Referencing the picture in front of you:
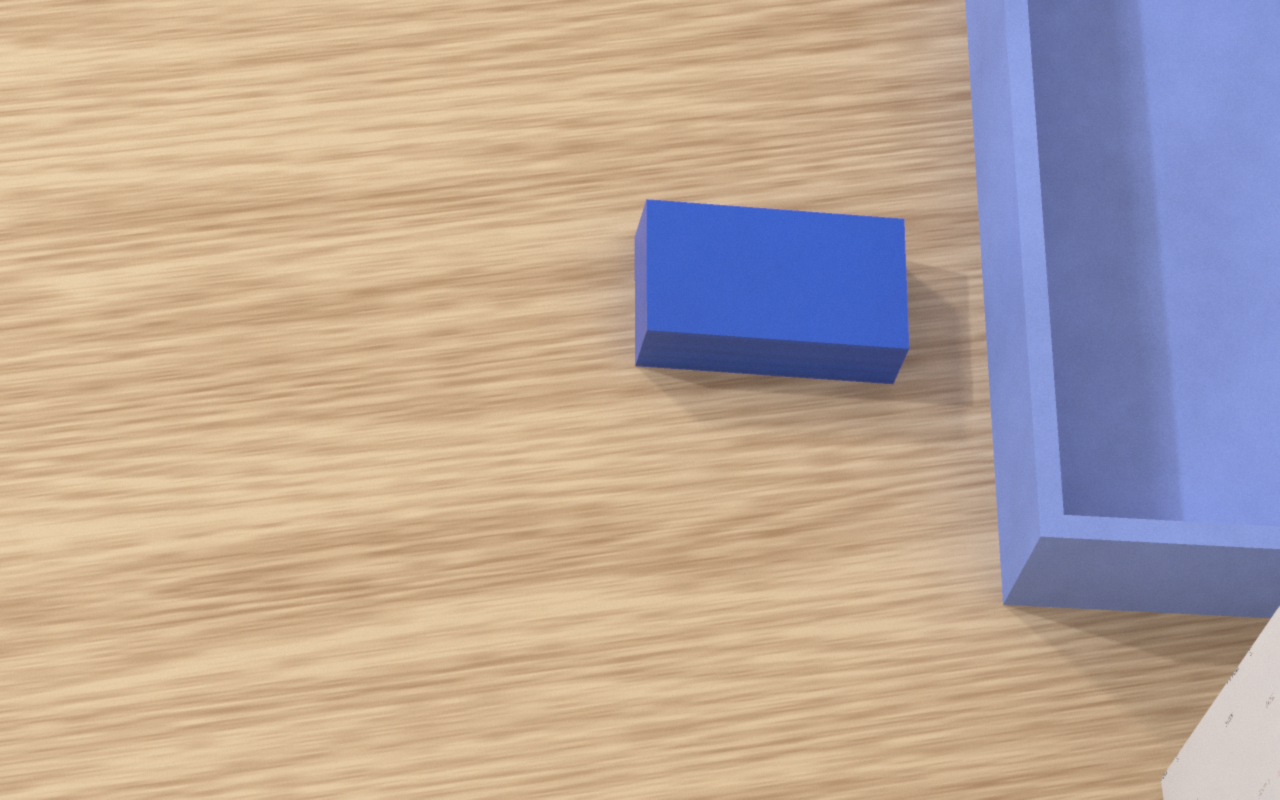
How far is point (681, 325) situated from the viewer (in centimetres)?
116.9

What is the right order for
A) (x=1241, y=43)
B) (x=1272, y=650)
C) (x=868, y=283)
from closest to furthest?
(x=1272, y=650) < (x=868, y=283) < (x=1241, y=43)

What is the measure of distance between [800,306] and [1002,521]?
0.08 m

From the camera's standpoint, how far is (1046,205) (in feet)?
4.03

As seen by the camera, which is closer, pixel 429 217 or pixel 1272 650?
pixel 1272 650

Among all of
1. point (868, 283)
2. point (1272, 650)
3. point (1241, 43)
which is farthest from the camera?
point (1241, 43)

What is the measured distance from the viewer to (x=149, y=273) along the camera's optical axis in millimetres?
1175

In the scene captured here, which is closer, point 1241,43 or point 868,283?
point 868,283

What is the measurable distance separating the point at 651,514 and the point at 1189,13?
0.794 ft

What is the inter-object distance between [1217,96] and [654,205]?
0.18 meters

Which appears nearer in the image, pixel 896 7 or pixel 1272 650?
pixel 1272 650

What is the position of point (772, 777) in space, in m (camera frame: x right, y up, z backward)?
(0.036, -0.101, -1.134)

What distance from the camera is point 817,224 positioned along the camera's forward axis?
1.19 m

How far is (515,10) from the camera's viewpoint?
48.60 inches

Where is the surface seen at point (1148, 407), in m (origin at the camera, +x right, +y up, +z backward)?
(0.145, -0.002, -1.202)

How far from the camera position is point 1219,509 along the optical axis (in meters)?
1.19

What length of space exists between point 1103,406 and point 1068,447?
1.8cm

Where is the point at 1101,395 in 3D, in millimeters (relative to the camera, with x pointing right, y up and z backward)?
(131, 1, -1201)

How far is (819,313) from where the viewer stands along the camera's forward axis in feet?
3.86

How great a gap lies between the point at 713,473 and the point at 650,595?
43mm

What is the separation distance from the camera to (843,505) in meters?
1.18

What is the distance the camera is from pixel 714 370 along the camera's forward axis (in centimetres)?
118.8

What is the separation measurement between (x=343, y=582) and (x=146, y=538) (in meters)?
0.05
